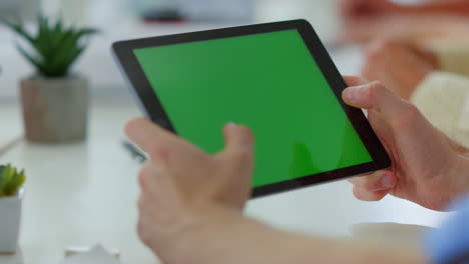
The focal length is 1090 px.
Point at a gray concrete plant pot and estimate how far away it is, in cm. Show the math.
Pixel: (55, 109)
Edge pixels: (21, 94), (87, 122)
Apparent size = √((87 − 21)² + (122 − 94)²) = 72 px
Physical size ≈ 9.6 cm
Distance from the camera = focal length × physical size ÷ apparent size = 1090 × 9.6 ÷ 72 = 145.3 cm
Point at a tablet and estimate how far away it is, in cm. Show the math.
Pixel: (256, 100)
Edge pixels: (113, 44), (388, 158)
Apparent size = √((388 − 113)² + (158 − 44)²) = 298 px
Physical size ≈ 27.5 cm
Distance from the camera = focal length × physical size ÷ apparent size = 1090 × 27.5 ÷ 298 = 100.6 cm
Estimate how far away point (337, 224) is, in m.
1.16
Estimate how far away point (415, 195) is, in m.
1.10
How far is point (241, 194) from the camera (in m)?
0.88
